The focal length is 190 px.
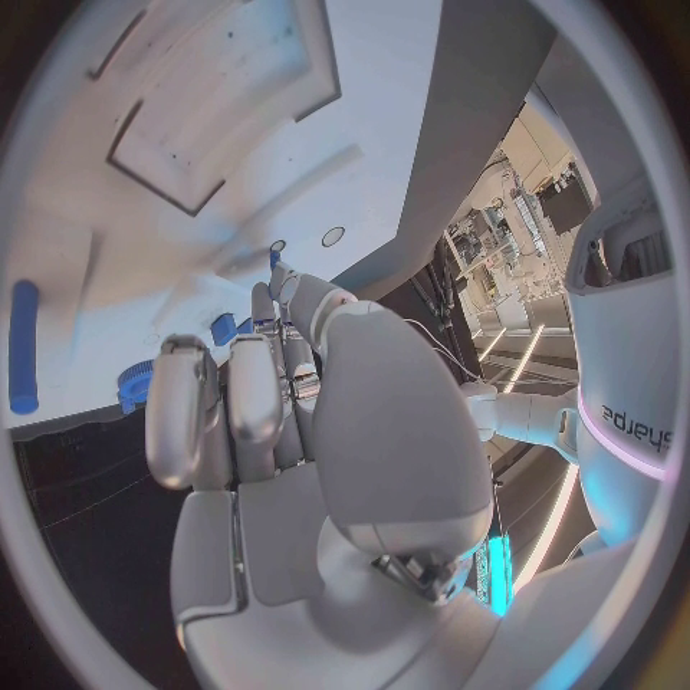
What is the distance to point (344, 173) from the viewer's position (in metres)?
0.10

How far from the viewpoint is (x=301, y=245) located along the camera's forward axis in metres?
0.14

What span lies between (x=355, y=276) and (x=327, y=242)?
150 mm

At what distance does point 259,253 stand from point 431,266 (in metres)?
0.69

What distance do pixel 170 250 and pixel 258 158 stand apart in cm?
6.1

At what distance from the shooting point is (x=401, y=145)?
0.337ft

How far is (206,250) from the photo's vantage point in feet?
0.31

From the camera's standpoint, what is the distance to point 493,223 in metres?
2.33

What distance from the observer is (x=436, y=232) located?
1.064ft

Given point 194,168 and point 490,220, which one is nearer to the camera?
point 194,168

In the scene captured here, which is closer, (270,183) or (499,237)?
(270,183)

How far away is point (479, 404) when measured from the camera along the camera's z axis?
0.39 meters

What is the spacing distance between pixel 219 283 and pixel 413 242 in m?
0.31

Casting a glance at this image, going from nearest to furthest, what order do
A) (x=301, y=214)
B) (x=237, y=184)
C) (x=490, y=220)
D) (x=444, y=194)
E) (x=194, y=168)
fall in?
(x=194, y=168)
(x=237, y=184)
(x=301, y=214)
(x=444, y=194)
(x=490, y=220)

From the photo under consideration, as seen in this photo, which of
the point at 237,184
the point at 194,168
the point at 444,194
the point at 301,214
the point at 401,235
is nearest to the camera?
the point at 194,168

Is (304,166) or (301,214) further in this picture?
(301,214)

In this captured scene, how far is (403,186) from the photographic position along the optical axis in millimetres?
147

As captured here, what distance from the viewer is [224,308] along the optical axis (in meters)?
0.15

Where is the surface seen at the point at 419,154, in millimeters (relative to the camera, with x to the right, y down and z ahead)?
(63, -120, 117)

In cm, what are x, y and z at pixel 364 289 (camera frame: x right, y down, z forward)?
(5.9, -10.1, 43.3)

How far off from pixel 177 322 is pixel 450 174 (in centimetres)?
29.3

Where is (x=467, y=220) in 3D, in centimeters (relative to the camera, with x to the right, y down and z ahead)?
(221.0, -170.2, 261.8)

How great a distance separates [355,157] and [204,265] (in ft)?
0.35
